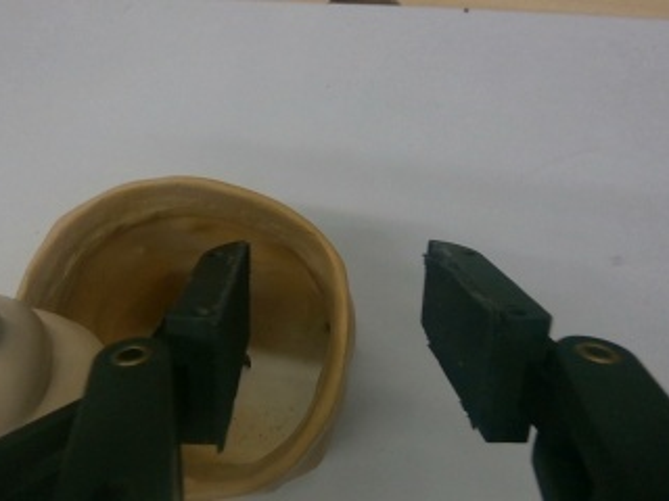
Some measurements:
Looking through the camera, pixel 40,389 is about 0.07 m away.
distance from pixel 185,126 to pixel 335,86 is roughly 0.07 m
In the comparison between pixel 486,261 and pixel 185,126, the closer to the camera is pixel 486,261.
Pixel 287,51 appears at a camera distance of 0.22 m.
In camera coordinates, pixel 362,216 has a depth of 0.18 m.
The range from the camera to pixel 335,86 is 0.21 m.
The camera sees pixel 559,410 at a depth of 0.07 m.
